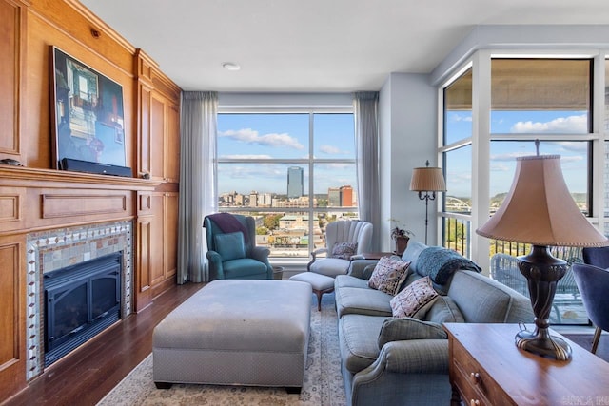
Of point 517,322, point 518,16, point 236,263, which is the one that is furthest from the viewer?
point 236,263

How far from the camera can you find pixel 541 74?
115 inches

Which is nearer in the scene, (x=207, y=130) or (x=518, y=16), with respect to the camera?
(x=518, y=16)

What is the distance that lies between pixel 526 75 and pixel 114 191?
4.23 metres

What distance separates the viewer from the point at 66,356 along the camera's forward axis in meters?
2.33

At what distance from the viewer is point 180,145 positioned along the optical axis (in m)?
4.45

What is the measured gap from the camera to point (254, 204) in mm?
4754

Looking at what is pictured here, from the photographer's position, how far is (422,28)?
108 inches

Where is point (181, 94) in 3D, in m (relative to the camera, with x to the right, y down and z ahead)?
(-1.86, -1.63, 4.43)

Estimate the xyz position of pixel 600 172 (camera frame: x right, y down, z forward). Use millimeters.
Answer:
(2845, -292, 2824)

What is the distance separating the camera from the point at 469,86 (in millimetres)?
3166

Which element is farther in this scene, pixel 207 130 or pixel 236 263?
pixel 207 130

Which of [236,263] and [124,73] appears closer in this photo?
[124,73]

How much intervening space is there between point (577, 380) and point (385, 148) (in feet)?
11.1

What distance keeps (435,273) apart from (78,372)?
271 cm

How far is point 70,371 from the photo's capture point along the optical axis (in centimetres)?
217

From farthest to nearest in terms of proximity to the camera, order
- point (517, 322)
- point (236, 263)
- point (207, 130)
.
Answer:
point (207, 130) → point (236, 263) → point (517, 322)

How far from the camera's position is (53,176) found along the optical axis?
6.89 feet

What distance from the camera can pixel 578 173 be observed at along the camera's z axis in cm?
289

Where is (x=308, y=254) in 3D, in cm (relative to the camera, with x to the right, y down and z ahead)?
(7, 83, 478)

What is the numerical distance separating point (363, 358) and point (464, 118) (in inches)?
111

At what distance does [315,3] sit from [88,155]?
2306 mm

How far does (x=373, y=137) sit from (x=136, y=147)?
314cm
